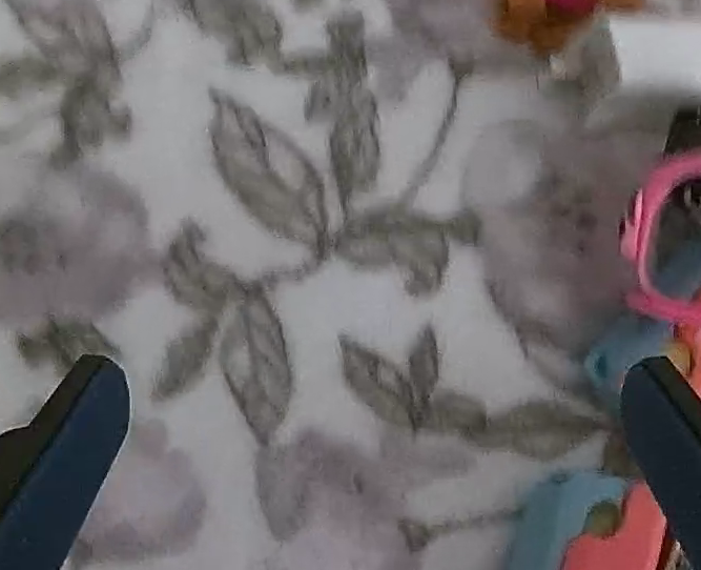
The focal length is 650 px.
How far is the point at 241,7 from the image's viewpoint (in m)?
0.210

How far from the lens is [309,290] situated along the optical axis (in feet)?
0.627

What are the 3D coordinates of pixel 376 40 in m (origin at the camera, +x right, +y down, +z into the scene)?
(0.009, -0.083, 0.210)

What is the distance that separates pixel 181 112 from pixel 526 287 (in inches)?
4.87

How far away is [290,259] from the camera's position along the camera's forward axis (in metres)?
0.193

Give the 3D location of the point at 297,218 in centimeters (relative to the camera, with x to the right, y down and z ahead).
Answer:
(-1.6, -2.0, 19.6)

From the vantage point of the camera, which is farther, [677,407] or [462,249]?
[462,249]

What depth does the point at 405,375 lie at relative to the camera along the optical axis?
0.187 m

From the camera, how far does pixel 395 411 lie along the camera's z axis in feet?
0.606

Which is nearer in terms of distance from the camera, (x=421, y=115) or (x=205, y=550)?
(x=205, y=550)

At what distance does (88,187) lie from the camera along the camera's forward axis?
194 millimetres

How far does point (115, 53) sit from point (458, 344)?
15.1 centimetres

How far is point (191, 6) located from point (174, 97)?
3.7 cm

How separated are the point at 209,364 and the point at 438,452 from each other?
0.071 meters

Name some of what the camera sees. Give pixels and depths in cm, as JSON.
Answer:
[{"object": "white block", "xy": [662, 63], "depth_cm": 16.9}]

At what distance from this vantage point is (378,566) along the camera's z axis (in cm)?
17.5

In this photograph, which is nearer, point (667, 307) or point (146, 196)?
point (667, 307)

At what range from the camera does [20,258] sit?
0.618 feet
